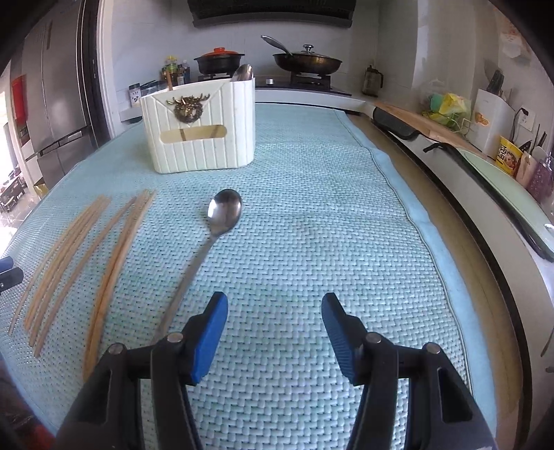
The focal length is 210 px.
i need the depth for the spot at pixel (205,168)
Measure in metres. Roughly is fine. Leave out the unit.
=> 0.28
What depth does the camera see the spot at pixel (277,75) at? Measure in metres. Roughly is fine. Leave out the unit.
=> 0.99
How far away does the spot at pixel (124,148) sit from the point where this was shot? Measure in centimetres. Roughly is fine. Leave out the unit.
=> 40
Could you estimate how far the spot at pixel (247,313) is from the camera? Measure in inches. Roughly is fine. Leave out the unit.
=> 6
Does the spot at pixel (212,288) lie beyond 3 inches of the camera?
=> yes
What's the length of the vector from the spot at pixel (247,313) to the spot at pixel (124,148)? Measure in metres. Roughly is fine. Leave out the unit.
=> 0.53
